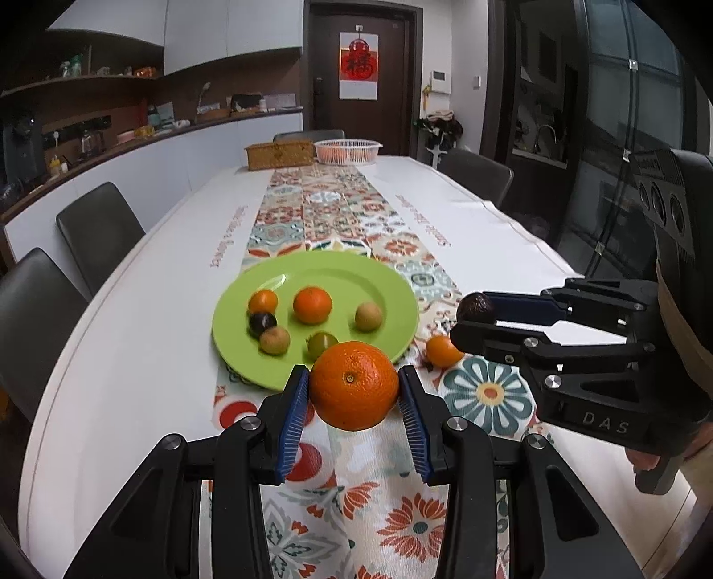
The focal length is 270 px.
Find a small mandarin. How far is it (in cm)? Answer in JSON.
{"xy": [441, 351], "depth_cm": 22.9}
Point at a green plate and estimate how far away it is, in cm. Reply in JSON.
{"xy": [383, 285], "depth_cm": 31.8}
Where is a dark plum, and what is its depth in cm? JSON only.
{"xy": [262, 323], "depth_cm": 25.4}
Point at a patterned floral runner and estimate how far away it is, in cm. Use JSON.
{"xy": [321, 214], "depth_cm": 52.6}
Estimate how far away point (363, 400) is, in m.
0.101
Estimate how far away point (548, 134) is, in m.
1.897
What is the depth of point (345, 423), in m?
0.104
